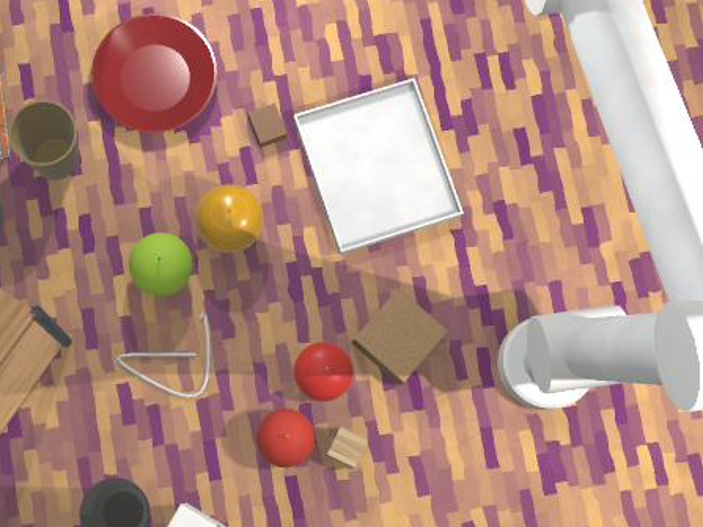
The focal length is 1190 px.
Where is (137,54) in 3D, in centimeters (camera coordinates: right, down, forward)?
(-26.2, -25.7, 144.6)

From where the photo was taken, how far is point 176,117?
142.6 cm

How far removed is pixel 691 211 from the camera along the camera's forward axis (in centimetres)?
93.1

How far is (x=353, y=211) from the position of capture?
1438mm

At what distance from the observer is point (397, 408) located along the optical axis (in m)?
1.402

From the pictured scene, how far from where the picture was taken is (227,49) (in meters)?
1.464

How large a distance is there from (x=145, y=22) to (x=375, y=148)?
31.9 centimetres

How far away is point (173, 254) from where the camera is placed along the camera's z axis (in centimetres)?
134.2

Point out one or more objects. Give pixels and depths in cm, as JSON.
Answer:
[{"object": "block", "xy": [346, 447], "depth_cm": 135.2}, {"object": "cup", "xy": [44, 137], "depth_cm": 140.5}]

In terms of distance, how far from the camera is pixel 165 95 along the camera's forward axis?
4.725ft

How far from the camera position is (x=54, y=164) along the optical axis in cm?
131.2

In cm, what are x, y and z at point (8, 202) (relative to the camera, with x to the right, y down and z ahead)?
(-41.0, -7.4, 139.9)
